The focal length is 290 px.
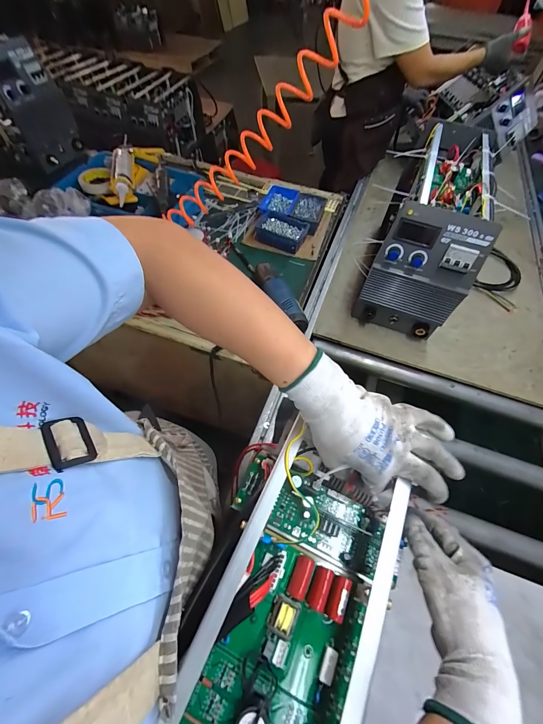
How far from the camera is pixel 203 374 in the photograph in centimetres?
91.2

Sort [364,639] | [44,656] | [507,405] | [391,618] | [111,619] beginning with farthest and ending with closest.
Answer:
[507,405], [391,618], [364,639], [111,619], [44,656]

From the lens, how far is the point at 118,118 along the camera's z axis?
178.3cm

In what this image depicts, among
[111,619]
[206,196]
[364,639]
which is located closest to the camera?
[111,619]

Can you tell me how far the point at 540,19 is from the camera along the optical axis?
1577 millimetres

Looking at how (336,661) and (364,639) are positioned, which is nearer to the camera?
(364,639)

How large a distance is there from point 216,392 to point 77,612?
716 mm

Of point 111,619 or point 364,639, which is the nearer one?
point 111,619

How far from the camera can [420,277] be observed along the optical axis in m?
0.61

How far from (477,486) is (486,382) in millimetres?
865

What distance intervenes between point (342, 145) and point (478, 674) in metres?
1.55

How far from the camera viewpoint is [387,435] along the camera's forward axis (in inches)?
10.72

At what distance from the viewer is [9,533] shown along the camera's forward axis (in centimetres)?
16.1

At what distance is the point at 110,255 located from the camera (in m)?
0.22

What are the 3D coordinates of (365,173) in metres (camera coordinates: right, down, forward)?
(0.420, -0.847, 1.309)

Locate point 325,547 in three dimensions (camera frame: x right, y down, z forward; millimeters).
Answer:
(55, 188, 299)

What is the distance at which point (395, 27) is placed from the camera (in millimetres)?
1021

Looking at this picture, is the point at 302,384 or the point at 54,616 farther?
the point at 302,384

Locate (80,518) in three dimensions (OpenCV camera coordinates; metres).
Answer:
(-0.120, 0.098, 0.188)

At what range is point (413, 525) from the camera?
0.968 ft

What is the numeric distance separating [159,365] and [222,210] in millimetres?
563

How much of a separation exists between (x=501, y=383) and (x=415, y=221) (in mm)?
447

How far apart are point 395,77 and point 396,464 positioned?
1394 mm
